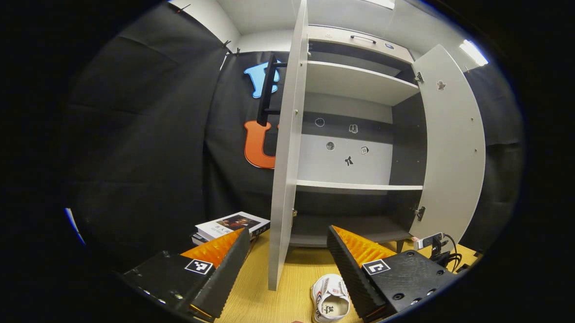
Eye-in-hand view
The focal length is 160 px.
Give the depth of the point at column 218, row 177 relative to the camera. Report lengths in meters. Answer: Roughly 0.782 m.
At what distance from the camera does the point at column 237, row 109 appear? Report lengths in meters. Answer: Looks like 0.791 m.
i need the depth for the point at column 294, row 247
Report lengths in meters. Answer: Looks like 0.515 m.
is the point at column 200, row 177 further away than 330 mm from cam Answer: Yes.
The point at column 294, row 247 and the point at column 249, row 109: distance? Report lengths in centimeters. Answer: Roughly 78.2 cm in a straight line.
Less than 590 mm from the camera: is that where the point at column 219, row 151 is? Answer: No.
